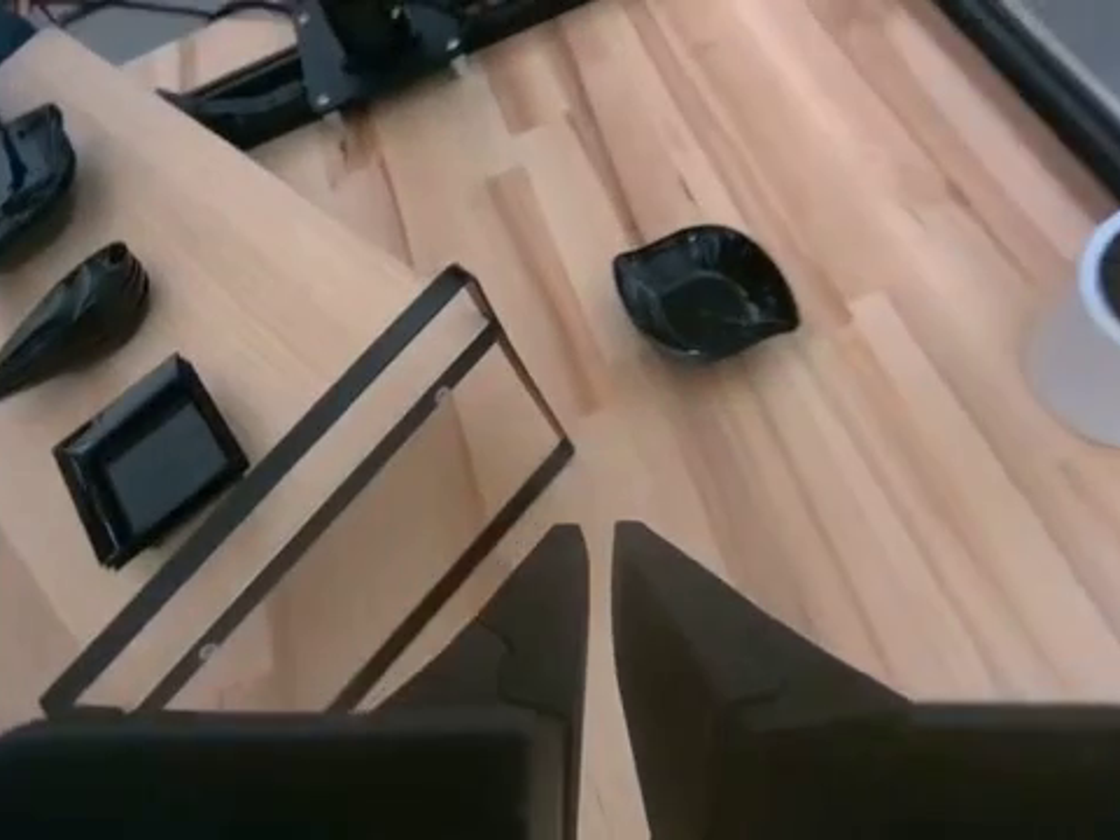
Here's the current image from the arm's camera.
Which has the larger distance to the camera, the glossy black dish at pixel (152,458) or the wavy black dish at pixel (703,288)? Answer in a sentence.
Between the wavy black dish at pixel (703,288) and the glossy black dish at pixel (152,458), the one that lies farther from the camera is the wavy black dish.
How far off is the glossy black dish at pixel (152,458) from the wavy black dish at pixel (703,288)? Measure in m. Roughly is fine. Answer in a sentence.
Measured in 3D, the distance from the wavy black dish at pixel (703,288) to the glossy black dish at pixel (152,458) is 0.28 m.
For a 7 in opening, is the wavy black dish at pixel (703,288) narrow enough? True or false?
True.
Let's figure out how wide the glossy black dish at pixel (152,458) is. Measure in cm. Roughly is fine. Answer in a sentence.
The real width of the glossy black dish at pixel (152,458) is roughly 6 cm.
